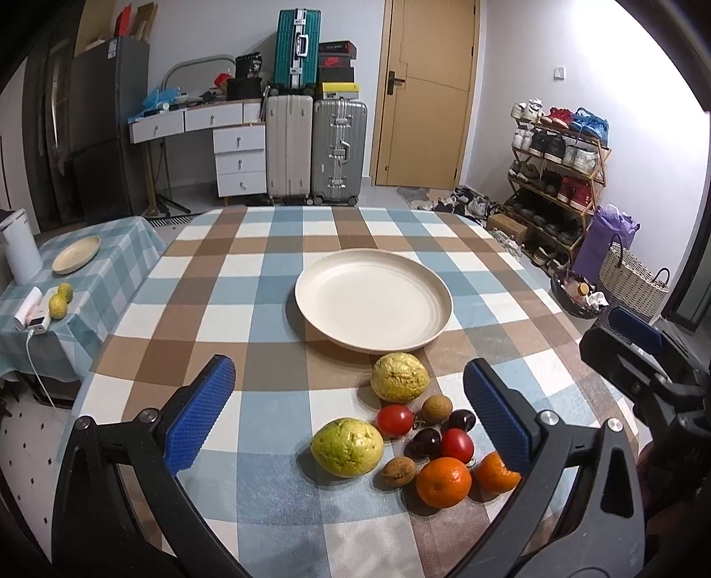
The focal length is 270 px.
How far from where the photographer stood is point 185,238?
0.47 meters

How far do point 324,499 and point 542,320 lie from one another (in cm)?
38.6

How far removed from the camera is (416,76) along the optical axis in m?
1.89

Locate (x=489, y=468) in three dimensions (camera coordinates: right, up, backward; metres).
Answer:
(0.111, -0.150, -0.156)

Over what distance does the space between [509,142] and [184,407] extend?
8.542 feet

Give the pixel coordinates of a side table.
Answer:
[111, 278]

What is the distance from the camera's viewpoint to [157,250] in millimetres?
832

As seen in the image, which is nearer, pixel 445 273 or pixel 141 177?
pixel 445 273

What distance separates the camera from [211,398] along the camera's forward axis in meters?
0.08

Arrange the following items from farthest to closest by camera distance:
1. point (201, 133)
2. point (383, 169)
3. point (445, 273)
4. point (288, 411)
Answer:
1. point (383, 169)
2. point (201, 133)
3. point (445, 273)
4. point (288, 411)

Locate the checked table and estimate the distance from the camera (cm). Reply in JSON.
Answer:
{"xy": [222, 275], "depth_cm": 38.1}

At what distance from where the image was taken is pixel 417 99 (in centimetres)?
202.4

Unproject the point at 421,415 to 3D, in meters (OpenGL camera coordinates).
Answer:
(0.068, -0.127, -0.226)

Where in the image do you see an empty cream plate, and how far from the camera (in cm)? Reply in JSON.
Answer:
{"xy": [373, 302], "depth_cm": 35.4}

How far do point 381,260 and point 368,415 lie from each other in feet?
0.81

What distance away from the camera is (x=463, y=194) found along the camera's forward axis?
2.27 meters

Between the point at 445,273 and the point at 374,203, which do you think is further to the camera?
the point at 374,203

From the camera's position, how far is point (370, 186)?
2.44 meters

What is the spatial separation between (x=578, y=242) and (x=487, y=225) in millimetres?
628

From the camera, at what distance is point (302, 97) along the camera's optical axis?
1.43m
